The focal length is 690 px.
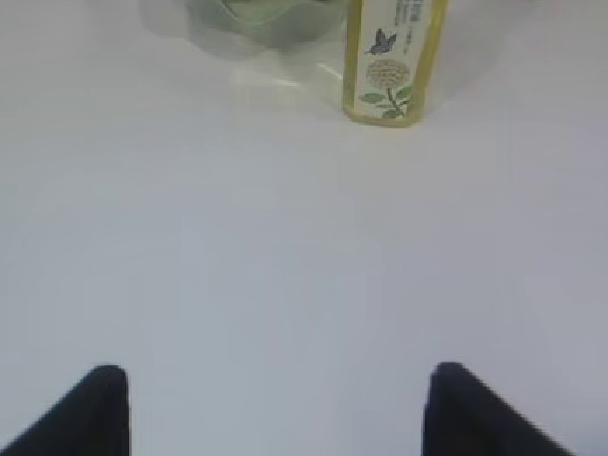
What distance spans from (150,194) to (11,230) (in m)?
0.092

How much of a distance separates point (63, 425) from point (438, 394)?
0.184ft

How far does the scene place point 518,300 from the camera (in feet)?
1.377

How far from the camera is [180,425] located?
0.363 metres

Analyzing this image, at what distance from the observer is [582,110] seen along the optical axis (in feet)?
1.723

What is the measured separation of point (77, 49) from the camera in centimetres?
55.8

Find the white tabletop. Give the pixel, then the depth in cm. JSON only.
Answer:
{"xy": [235, 265], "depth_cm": 42.9}

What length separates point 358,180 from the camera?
477 mm

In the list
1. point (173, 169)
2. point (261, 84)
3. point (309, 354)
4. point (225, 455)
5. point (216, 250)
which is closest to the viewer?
point (225, 455)

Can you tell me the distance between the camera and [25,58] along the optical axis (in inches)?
21.62

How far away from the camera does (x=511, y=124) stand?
1.690 feet

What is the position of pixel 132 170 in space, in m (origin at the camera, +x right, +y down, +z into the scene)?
(-0.120, -0.040, 0.477)

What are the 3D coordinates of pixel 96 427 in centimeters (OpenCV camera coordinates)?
(-2.9, 2.8, 9.7)

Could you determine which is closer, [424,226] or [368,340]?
[368,340]

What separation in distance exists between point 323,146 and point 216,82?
0.353 feet

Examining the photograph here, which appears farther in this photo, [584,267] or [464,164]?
[464,164]

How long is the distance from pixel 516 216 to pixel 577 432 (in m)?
0.145

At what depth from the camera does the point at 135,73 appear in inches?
21.31
